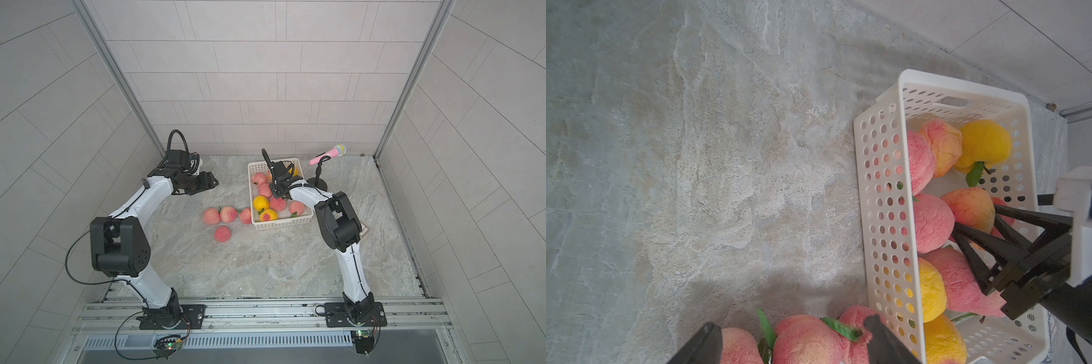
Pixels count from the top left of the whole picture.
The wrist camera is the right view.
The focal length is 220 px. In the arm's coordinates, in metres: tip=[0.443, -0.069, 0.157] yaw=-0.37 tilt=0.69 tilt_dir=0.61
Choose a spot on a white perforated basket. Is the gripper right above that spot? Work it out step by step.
White perforated basket: at (882, 188)
Spot straight below the gripper: (737, 267)
Gap right in the picture ≈ 0.146 m
Gap up in the picture ≈ 0.076 m
Picture right, in the arm's axes = (cos(yaw), sin(yaw)) = (cos(-0.37), sin(-0.37)) = (0.932, -0.362)
Picture up, in the arm's axes = (-sin(yaw), cos(yaw)) = (0.362, 0.932)
Move = gap right × picture right + gap up × picture up = 0.146 × (0.932, -0.362) + 0.076 × (0.362, 0.932) = (0.164, 0.018) m
New position = tip + move = (0.443, -0.069) + (0.164, 0.018) = (0.607, -0.051) m
Distance to move = √(0.164² + 0.018²) = 0.165 m
Lined up (within 0.02 m)? 0.165 ≥ 0.02, so no
